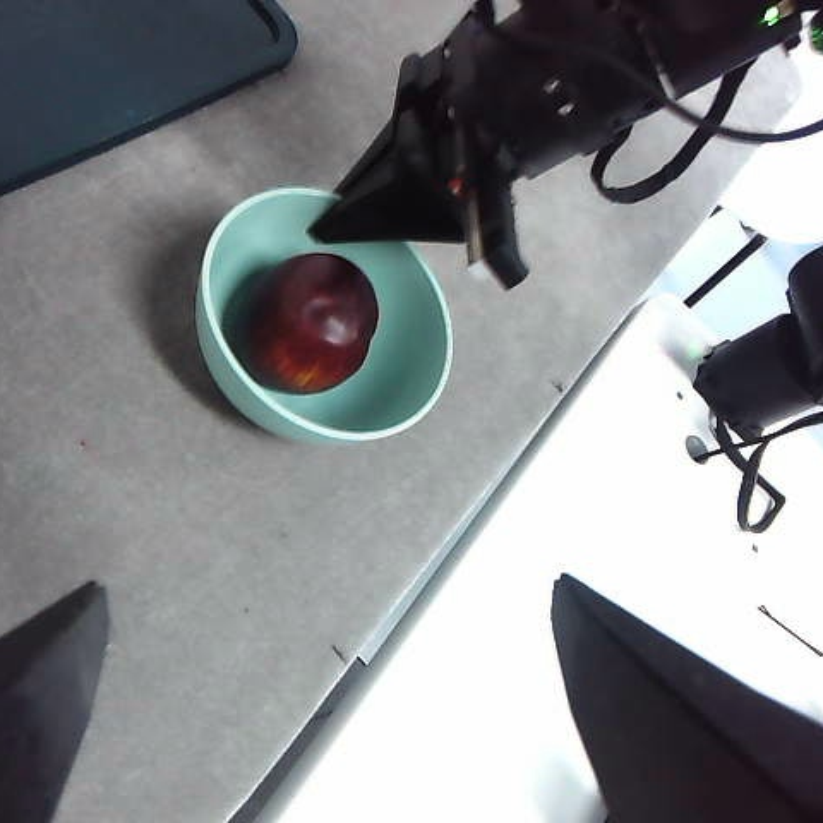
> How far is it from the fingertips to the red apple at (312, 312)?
219 mm.
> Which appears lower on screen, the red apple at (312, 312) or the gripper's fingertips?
The gripper's fingertips.
